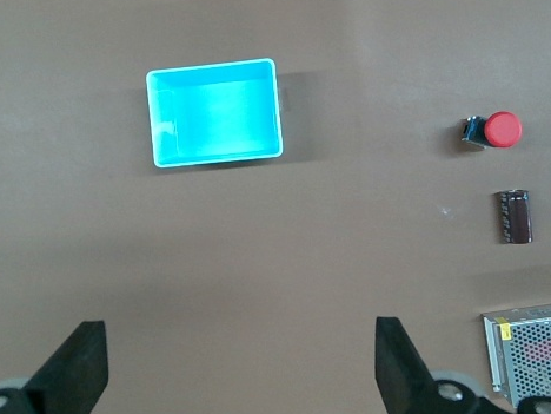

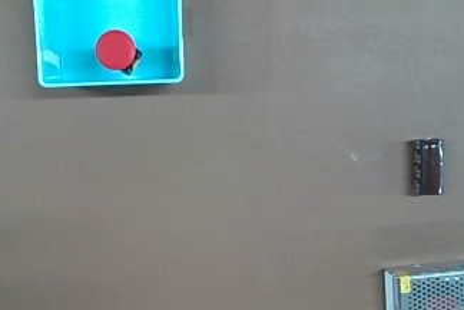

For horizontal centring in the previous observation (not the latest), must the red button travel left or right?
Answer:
left
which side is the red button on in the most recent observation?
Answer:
left
